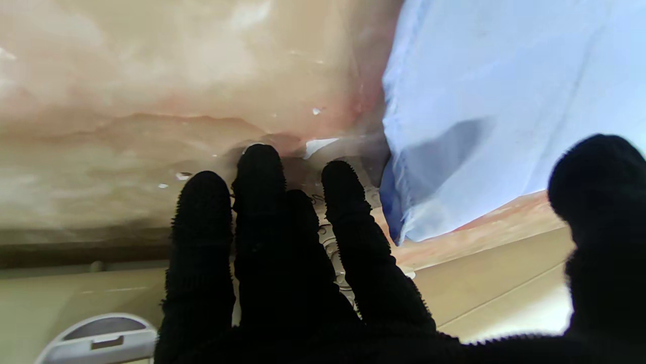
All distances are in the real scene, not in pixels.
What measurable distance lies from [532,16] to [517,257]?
40.6cm

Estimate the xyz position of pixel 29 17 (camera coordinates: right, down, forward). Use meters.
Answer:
(-0.067, -0.037, 0.061)

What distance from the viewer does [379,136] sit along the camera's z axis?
0.12 m

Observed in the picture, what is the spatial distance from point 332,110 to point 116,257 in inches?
5.63

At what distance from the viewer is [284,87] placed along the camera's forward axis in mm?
93

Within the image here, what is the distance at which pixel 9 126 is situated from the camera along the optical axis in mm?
79

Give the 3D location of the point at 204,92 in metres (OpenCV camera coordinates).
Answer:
(-0.038, -0.028, 0.087)

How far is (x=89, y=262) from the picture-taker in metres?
0.15

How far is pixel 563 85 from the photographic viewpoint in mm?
130

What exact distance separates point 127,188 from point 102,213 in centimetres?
2.2

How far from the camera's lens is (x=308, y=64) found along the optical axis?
88 millimetres

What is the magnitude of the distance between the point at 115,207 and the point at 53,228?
30mm

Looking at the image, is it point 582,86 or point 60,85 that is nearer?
point 60,85

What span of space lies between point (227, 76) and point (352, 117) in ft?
0.16

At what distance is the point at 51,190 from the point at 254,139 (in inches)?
3.07

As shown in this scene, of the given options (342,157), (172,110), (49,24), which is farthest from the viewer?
(342,157)

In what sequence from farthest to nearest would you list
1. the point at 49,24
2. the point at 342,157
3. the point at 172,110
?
the point at 342,157 → the point at 172,110 → the point at 49,24

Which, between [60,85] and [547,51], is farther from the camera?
[547,51]

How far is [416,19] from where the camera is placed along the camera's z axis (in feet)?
0.28

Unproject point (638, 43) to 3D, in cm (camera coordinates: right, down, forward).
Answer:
(14.0, -6.2, 12.0)

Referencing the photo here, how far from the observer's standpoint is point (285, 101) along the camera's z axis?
0.10 metres

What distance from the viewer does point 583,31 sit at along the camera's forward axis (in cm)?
10.6
